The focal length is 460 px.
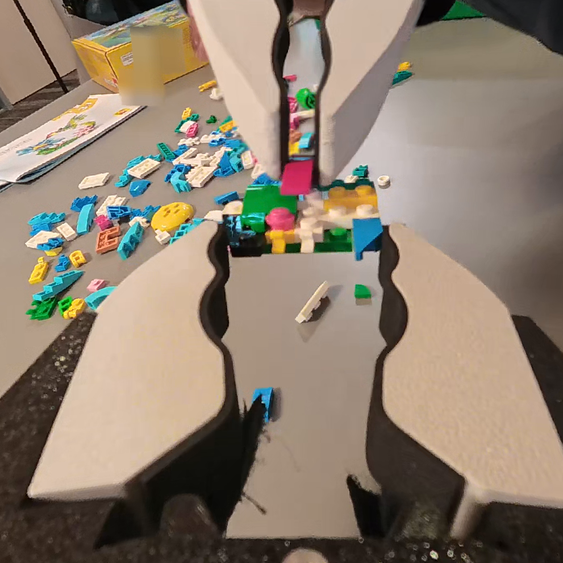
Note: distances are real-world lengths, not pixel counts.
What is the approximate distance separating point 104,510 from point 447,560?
0.043 metres

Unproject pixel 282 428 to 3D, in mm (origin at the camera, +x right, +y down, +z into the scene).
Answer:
(1, 58, 188)

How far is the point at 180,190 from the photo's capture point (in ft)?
1.183

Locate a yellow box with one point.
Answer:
(108, 60)

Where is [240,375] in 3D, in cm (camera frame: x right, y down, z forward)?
(-1.8, 4.2, 21.3)

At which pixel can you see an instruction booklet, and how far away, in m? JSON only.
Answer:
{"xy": [38, 145], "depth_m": 0.522}

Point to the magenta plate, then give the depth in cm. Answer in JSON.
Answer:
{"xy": [296, 178], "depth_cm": 12.7}

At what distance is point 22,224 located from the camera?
1.295ft

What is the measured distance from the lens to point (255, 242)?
12.6 centimetres

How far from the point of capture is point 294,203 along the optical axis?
0.432 ft

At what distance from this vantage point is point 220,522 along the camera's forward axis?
16.6 cm

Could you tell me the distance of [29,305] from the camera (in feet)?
0.988

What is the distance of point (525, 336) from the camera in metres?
0.086

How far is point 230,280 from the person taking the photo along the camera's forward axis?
0.871ft
